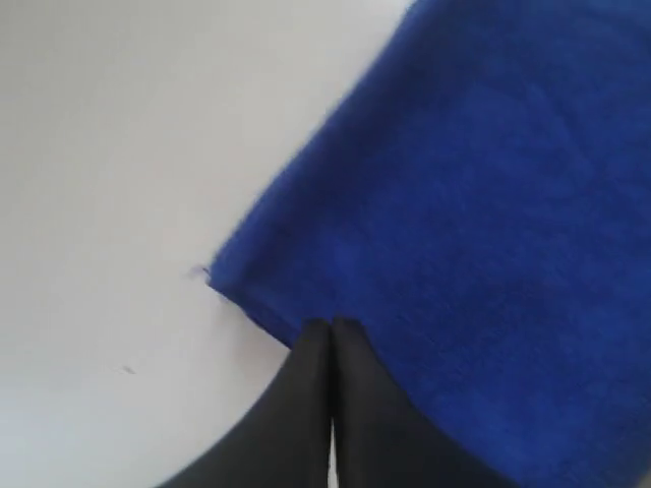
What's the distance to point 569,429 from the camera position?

15.8 centimeters

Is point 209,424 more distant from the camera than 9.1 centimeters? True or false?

true

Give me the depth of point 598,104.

19.6 centimeters

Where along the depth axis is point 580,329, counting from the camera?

16.9 centimeters

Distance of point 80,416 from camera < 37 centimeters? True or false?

true

